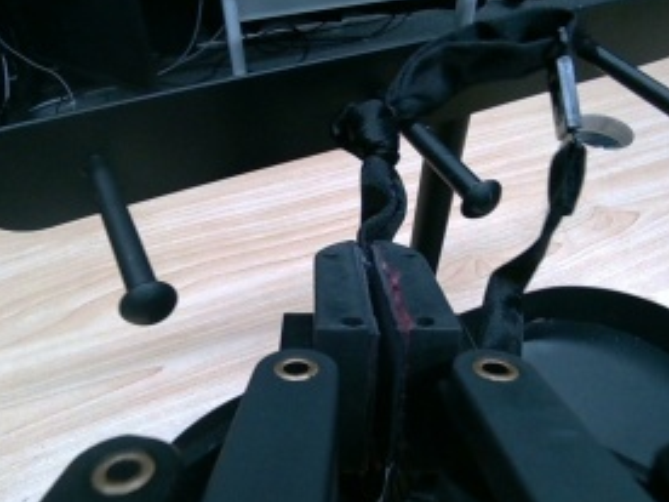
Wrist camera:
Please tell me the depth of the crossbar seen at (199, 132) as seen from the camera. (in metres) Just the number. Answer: 0.109
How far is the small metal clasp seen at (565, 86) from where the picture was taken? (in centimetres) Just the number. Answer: 11.3
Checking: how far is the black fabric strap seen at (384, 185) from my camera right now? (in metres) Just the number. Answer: 0.105
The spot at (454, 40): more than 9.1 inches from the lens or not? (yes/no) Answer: No.
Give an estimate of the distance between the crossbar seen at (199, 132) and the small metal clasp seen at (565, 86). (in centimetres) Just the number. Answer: 7.8
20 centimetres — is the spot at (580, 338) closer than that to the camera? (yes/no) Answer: No.
